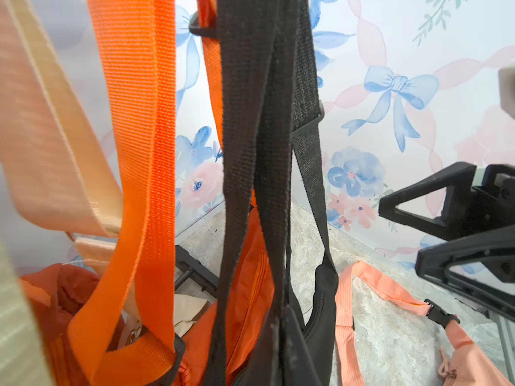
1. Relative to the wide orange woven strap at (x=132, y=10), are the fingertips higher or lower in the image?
lower
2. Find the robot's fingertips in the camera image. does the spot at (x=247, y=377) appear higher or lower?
lower
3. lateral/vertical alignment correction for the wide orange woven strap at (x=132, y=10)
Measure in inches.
left: 2.3 and up: 4.2
